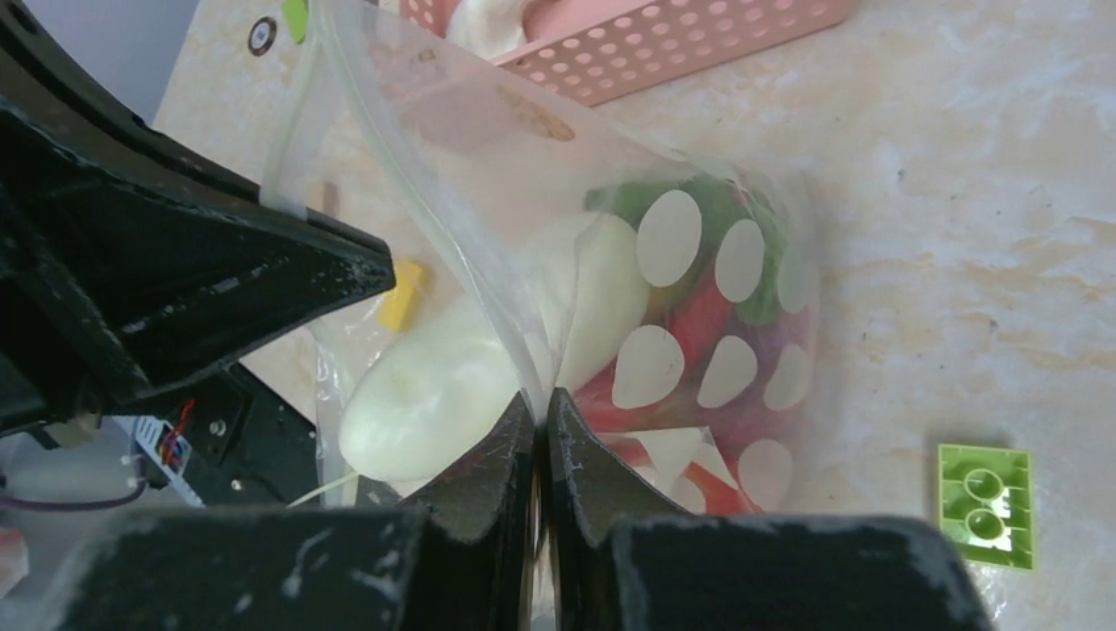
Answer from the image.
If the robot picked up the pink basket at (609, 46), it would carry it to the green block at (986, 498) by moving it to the right in the frame.
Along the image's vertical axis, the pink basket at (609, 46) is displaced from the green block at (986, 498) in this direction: up.
